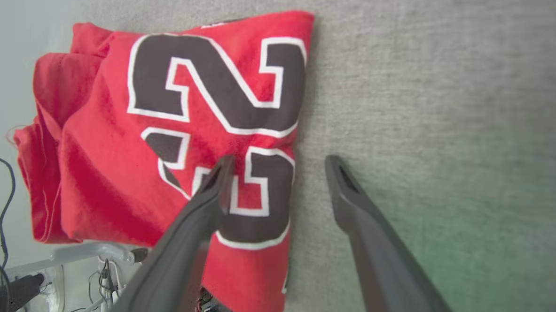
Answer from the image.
Work out how far the spot at column 298, row 269 is from the camera's viewpoint. -> 11.7cm
camera to the spot at column 473, row 76 distance pls -> 7.1cm
Can you measure the spot at column 473, row 76 to the spot at column 381, row 221? -> 5.5cm
Which is the more faraway one, the spot at column 513, row 179 or the spot at column 317, row 29? -> the spot at column 317, row 29
which of the spot at column 251, row 233 and the spot at column 381, row 221 does the camera see from farther away -> the spot at column 251, row 233
Between the spot at column 251, row 233 and the spot at column 471, row 27, how far is it? -> 11.1cm
Guess how far the spot at column 471, row 27 is from the lens. -> 7.0cm
Next, the distance between the spot at column 513, row 179 and the spot at column 298, row 269. -> 9.4cm
